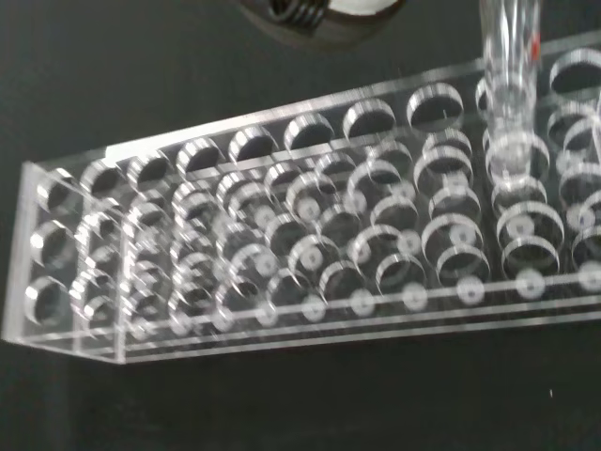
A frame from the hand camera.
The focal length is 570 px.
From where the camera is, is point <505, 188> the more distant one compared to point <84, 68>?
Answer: No.
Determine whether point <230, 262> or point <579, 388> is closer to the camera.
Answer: Point <579, 388>.
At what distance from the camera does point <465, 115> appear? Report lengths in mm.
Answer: 274 mm.
